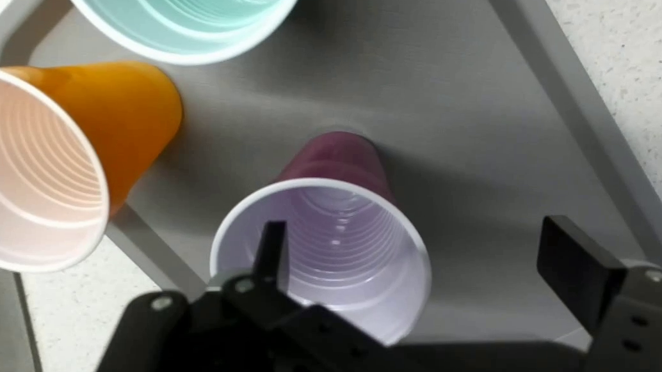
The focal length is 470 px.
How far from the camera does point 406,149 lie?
29.3cm

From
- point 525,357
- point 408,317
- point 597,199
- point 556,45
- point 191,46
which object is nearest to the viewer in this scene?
point 525,357

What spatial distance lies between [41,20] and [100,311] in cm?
22.4

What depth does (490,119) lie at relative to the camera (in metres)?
0.281

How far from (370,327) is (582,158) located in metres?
0.172

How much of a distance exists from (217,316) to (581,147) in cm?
25.2

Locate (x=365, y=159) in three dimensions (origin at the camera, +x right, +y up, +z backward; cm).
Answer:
(1.8, 1.4, -24.1)

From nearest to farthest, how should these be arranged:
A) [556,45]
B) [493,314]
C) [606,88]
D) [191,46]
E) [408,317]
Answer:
[191,46] → [408,317] → [556,45] → [606,88] → [493,314]

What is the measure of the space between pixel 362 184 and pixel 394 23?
0.409 feet

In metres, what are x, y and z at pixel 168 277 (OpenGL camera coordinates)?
(-0.118, -0.066, -0.336)

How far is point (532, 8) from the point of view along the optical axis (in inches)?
9.49

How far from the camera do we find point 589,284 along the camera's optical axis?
131 mm

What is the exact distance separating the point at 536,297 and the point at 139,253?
0.922ft

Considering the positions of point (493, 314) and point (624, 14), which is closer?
point (624, 14)

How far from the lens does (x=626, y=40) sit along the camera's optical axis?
0.850 ft

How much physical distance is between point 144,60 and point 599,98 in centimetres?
26.4

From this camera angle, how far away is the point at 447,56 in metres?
0.268

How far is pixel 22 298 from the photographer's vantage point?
1.246ft

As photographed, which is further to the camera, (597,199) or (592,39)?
(597,199)

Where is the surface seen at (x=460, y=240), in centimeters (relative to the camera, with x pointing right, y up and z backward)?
(8.7, -3.6, -31.6)

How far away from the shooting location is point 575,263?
13.8 cm

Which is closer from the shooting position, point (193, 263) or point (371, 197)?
point (371, 197)

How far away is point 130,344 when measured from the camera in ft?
0.300
